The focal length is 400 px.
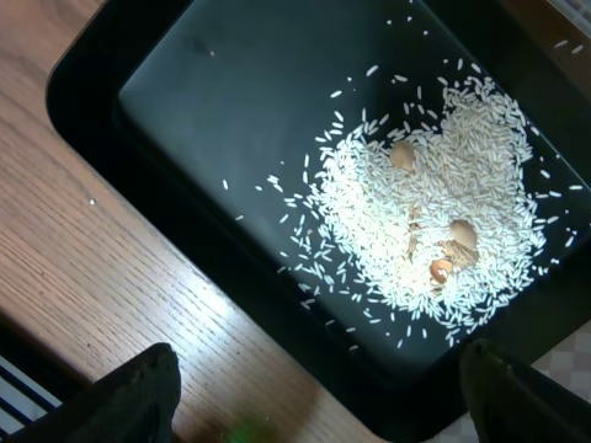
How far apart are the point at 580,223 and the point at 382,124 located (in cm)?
12.5

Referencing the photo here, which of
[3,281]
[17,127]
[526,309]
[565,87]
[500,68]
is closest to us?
[565,87]

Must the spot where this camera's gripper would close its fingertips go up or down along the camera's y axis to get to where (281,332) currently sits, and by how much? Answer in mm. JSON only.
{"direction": "down", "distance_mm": 26}

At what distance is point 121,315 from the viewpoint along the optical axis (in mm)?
267

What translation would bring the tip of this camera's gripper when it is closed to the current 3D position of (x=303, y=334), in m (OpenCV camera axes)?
(0.001, 0.031, 0.137)

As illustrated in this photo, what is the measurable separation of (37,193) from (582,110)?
0.31 metres

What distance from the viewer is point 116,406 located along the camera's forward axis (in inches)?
2.86

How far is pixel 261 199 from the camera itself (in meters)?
0.24

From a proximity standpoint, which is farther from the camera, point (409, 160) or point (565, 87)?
point (409, 160)

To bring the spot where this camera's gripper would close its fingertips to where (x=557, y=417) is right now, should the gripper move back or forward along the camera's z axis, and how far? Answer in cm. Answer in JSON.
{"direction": "back", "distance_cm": 3.5}

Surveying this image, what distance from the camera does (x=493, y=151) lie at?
21.1 centimetres

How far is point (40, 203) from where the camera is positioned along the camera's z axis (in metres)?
0.26

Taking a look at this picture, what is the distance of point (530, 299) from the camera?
0.22 metres

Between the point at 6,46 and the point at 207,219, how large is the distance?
0.15m

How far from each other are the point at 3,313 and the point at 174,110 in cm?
18.5

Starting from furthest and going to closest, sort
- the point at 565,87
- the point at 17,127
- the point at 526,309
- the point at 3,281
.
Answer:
1. the point at 3,281
2. the point at 17,127
3. the point at 526,309
4. the point at 565,87

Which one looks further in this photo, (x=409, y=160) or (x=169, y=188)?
(x=169, y=188)

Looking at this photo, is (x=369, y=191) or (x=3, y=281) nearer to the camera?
(x=369, y=191)

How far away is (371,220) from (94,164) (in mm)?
149

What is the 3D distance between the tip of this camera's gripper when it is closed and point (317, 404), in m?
0.19

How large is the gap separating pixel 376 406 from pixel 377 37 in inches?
8.20

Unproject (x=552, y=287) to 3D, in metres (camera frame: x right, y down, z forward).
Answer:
(0.147, 0.038, 0.219)

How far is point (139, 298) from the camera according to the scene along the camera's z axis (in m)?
0.26

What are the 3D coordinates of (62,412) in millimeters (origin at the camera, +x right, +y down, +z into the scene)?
(-36, 30, 63)

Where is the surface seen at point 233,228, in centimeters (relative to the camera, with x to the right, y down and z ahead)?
(-3.7, 0.4, 24.2)

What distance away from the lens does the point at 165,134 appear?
236mm

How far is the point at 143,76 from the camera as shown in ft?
0.76
